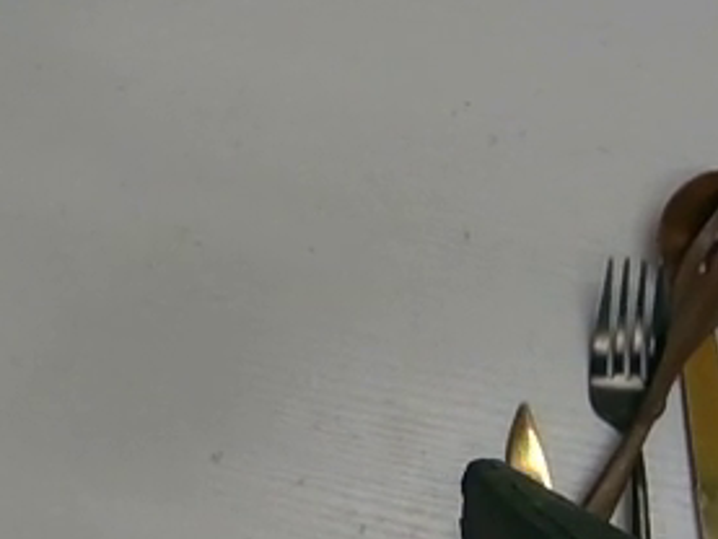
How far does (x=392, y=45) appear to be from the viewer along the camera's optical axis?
0.446 m

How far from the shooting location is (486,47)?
44.7 cm

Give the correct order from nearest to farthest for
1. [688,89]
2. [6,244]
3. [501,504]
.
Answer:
[501,504]
[6,244]
[688,89]

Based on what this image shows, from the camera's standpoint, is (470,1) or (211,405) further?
(470,1)

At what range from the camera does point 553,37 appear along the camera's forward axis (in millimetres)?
450

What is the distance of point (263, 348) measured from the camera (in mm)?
391

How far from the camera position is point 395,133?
0.430m

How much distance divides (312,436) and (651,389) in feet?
0.398

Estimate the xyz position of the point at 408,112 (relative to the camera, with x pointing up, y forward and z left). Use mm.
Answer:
(64, 434, -19)

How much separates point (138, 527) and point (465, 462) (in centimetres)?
12.1

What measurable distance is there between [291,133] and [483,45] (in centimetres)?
8.9

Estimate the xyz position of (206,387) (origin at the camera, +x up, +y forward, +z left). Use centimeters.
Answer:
(-4.5, 38.4, 5.8)

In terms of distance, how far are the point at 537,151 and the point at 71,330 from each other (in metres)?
0.199

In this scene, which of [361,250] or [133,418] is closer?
[133,418]

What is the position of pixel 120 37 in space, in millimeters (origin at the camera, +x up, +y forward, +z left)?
(101, 444, 104)

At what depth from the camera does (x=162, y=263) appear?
15.88 inches

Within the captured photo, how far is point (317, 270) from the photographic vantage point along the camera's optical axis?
40.4cm

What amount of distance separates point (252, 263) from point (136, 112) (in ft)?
0.282

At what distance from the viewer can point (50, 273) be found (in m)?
0.399

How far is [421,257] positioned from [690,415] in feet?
0.369

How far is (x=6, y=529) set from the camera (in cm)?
35.8

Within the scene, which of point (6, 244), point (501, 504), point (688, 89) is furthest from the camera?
point (688, 89)

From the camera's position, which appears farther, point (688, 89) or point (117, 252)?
point (688, 89)
